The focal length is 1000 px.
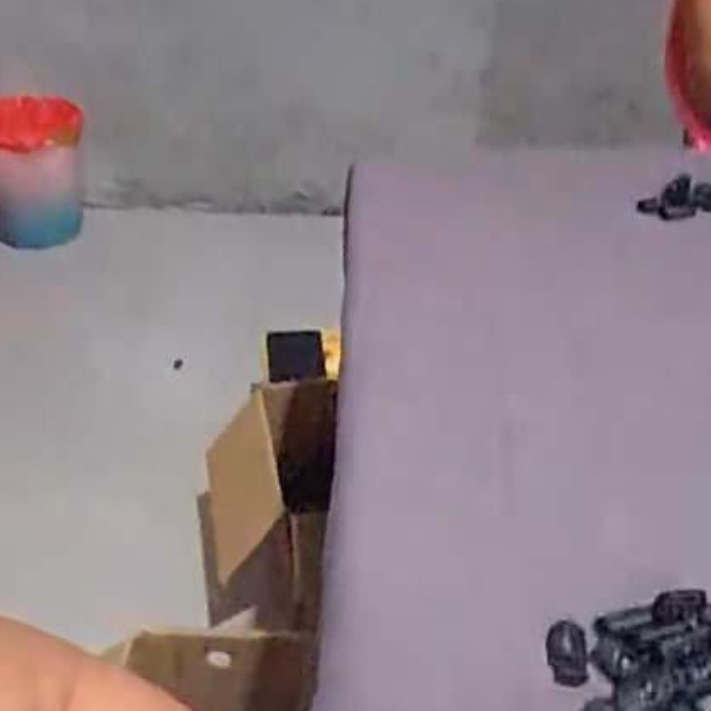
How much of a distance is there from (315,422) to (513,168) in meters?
0.46

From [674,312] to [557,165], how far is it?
0.17m

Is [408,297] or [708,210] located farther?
[408,297]

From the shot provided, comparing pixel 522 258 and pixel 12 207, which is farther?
pixel 12 207

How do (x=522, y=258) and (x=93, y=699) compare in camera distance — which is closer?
(x=93, y=699)

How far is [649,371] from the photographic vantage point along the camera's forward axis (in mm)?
920

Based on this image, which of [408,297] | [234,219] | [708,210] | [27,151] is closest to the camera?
[708,210]

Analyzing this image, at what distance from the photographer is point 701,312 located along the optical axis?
876 millimetres

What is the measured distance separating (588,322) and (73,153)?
107.4cm

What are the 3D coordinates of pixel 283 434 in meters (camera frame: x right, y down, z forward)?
(-0.094, 0.103, 1.308)

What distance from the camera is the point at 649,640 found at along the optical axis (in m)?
0.42

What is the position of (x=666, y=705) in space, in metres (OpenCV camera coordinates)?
(0.122, 0.137, 0.394)

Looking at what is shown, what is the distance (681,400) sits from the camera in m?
0.91

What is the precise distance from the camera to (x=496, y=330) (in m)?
1.01

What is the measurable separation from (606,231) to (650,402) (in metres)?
0.17

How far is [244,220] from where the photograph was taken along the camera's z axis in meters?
1.90

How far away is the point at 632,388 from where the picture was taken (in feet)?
3.06

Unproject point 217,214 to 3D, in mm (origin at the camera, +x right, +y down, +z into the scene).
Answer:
(-265, -271, 1923)

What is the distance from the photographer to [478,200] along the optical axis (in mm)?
962

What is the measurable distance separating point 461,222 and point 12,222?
3.708 ft

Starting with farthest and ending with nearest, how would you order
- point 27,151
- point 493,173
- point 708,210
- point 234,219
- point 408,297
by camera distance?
point 234,219, point 27,151, point 408,297, point 493,173, point 708,210

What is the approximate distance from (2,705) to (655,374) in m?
0.73

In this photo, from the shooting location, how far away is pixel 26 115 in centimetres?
177.7
